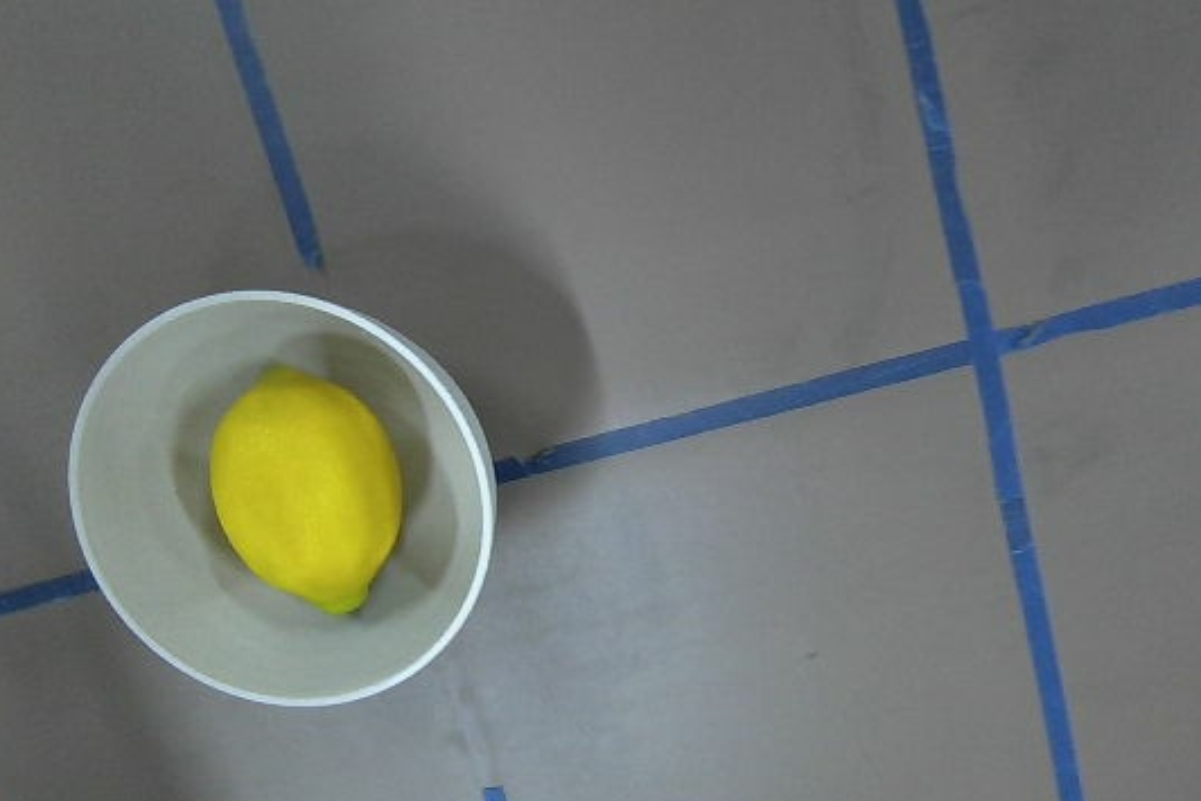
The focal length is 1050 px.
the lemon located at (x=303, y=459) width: 2.9 in.
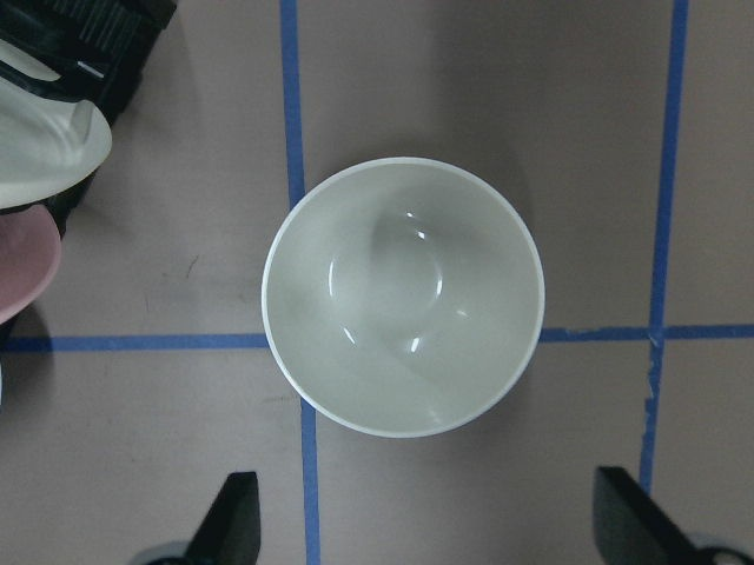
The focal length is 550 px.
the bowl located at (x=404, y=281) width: 5.9 in.
